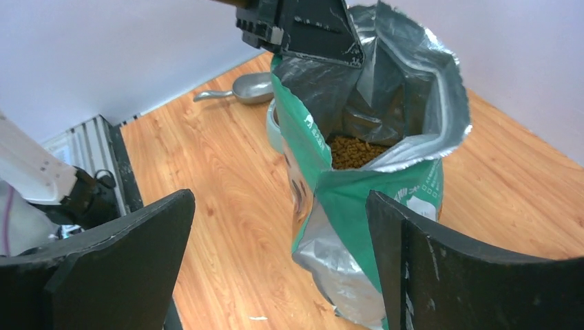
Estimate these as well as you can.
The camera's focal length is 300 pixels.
Measured sideways from the fingers, the position of the kibble is 0.074 m to the right.
Measured sideways from the fingers, the position of the bag @ column 392, row 104 is 0.097 m to the right.
Along the gripper's pointing direction, the kibble lies ahead of the fingertips by 0.130 m.
The remaining forward travel before the fingers are even with the bag @ column 392, row 104 is 0.127 m.
